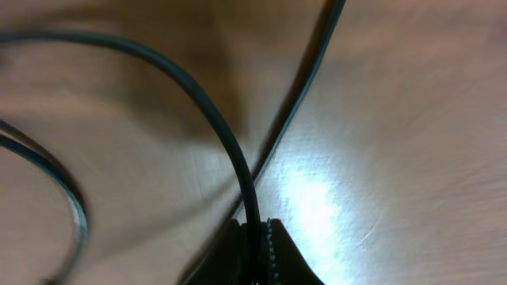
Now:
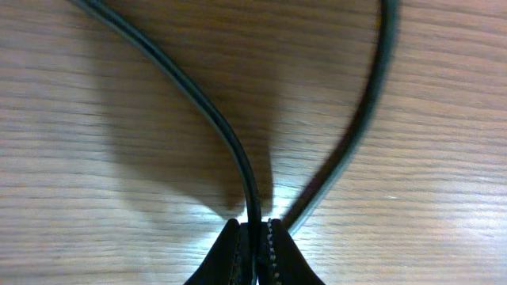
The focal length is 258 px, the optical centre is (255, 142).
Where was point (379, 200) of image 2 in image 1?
[422, 213]
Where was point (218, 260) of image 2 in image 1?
on the gripper
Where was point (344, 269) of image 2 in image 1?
[409, 265]
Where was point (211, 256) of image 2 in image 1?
on the gripper
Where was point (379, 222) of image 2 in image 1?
[427, 228]
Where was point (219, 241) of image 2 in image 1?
on the gripper
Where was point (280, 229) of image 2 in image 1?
on the gripper
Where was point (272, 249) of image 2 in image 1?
on the gripper
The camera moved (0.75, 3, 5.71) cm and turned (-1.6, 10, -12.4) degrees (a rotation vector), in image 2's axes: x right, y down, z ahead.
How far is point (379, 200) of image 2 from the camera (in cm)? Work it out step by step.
Same point in image 1: (422, 213)
Lens distortion: small
Without the rotation = (422, 213) rotated by (1.6, -10, 12.4) degrees = (347, 226)
Shift in x = 347 − 379 = -32 px
Pixels from centre = 347 − 255 = 92 px
Depth = (focal length × move right − pixels from centre × move ahead) ÷ shift = (258 × 0.75 − 92 × 5.71) ÷ (-32) = (193.5 − 525.32) ÷ (-32) = -331.82 ÷ (-32) = 10.4 cm
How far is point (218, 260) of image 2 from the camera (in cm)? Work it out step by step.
Same point in image 1: it moves with the camera, so can't triangulate
Depth ≈ 6.4 cm
